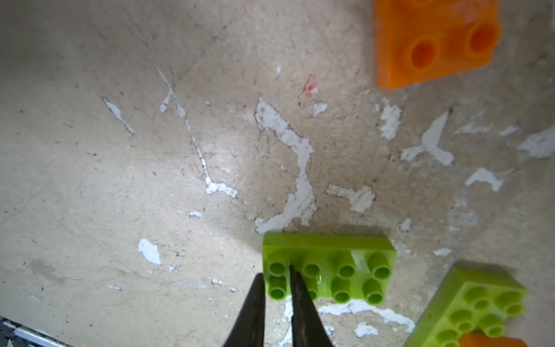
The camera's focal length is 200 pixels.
In image space, the end effector points at the loose orange brick located at column 435, row 38 after moving up.
Seen from the camera, the lime green brick located at column 328, row 267 lies at a depth of 9 centimeters.
Aligning the TCP with the loose orange brick located at column 435, row 38 requires a shift to the right.
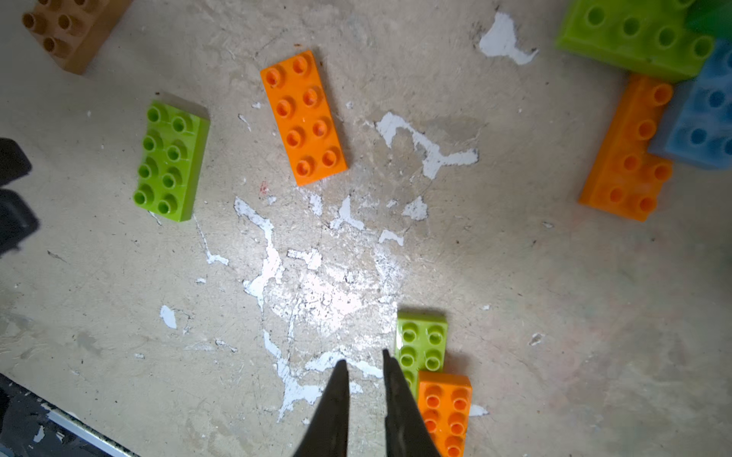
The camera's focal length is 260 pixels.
Seen from the camera, the started pinwheel located at column 422, row 343 lies at a depth of 16 centimeters.
Aligning the TCP with the started pinwheel located at column 422, row 343 requires a shift to the right.
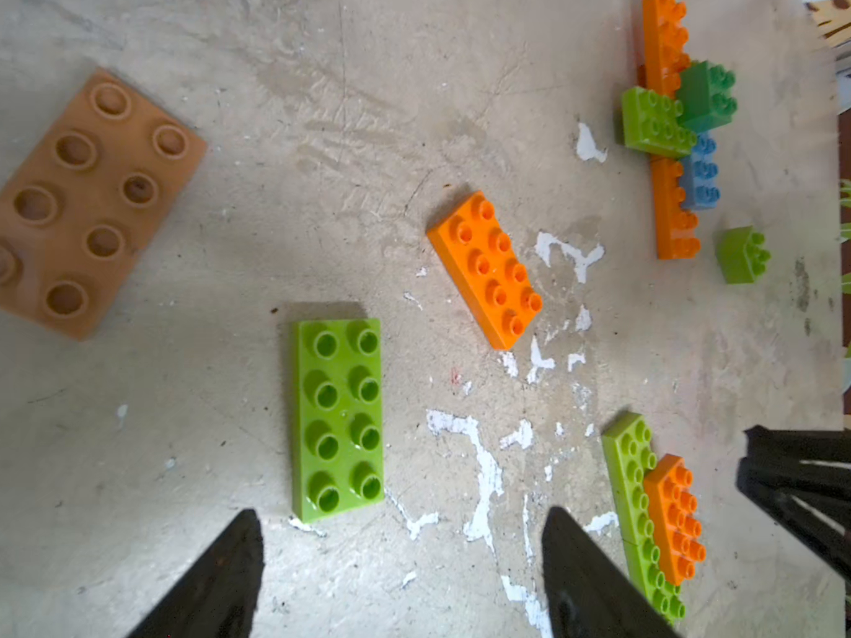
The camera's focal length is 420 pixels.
Seen from the camera, the brown brick located at column 72, row 202 lies at a depth of 11 centimeters.
Aligning the TCP with the brown brick located at column 72, row 202 requires a shift to the left.
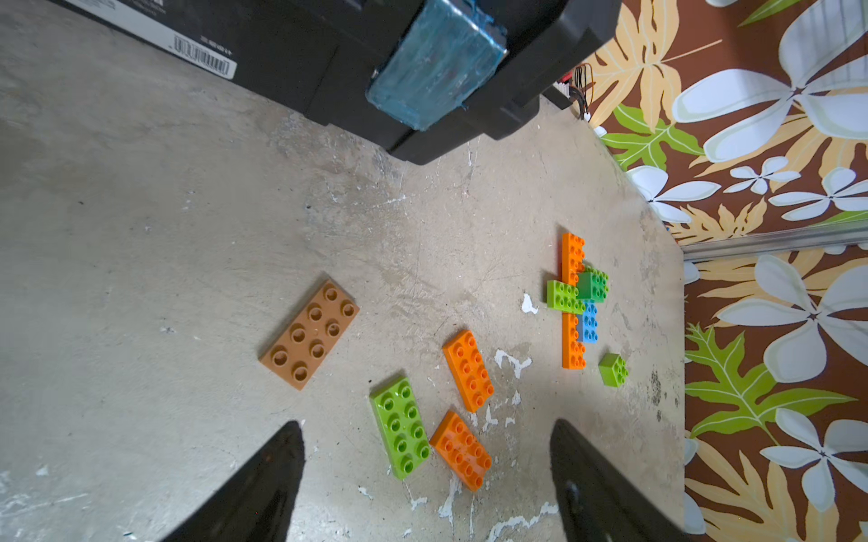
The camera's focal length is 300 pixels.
Seen from the camera, the brown brick located at column 310, row 335 lies at a depth of 20 centimeters.
Aligning the TCP with the lime square requires a shift to the right.
